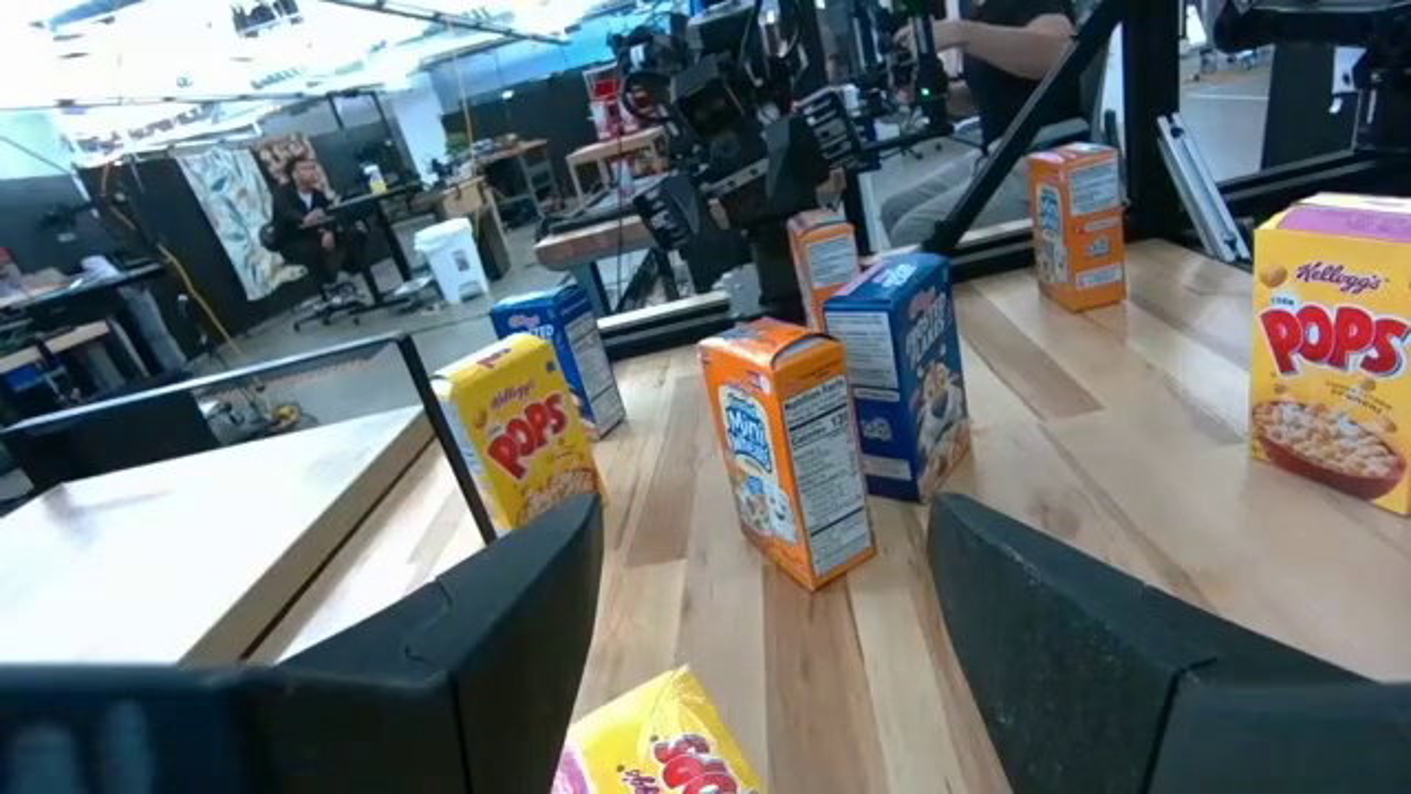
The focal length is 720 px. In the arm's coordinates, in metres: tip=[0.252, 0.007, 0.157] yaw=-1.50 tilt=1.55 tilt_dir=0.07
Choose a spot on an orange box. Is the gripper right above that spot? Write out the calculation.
Orange box: pixel (777, 367)
Spot straight below the gripper: below the picture
Gap right in the picture: about 0.008 m
Gap up in the picture: about 0.205 m
Picture right, in the arm's axes = (cos(yaw), sin(yaw)) = (cos(-1.50), sin(-1.50)) = (0.071, -0.997)
Picture up, in the arm's axes = (-sin(yaw), cos(yaw)) = (0.997, 0.071)
Move = gap right * picture right + gap up * picture up = 0.008 * (0.071, -0.997) + 0.205 * (0.997, 0.071) = (0.205, 0.007) m
New position = tip + move = (0.252, 0.007) + (0.205, 0.007) = (0.457, 0.014) m
Length of the move = sqrt(0.205^2 + 0.007^2) = 0.205 m
Lined up (within 0.02 m)? 0.205 >= 0.02, so no
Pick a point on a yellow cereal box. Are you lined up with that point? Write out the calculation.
Yellow cereal box: pixel (1330, 384)
Spot straight below the gripper: below the picture
Gap right in the picture: about 0.243 m
Gap up in the picture: about 0.200 m
Picture right, in the arm's axes = (cos(yaw), sin(yaw)) = (cos(-1.50), sin(-1.50)) = (0.071, -0.997)
Picture up, in the arm's axes = (-sin(yaw), cos(yaw)) = (0.997, 0.071)
Move = gap right * picture right + gap up * picture up = 0.243 * (0.071, -0.997) + 0.200 * (0.997, 0.071) = (0.217, -0.228) m
New position = tip + move = (0.252, 0.007) + (0.217, -0.228) = (0.469, -0.221) m
Length of the move = sqrt(0.217^2 + (-0.228)^2) = 0.315 m
Lined up (within 0.02 m)? 0.315 >= 0.02, so no
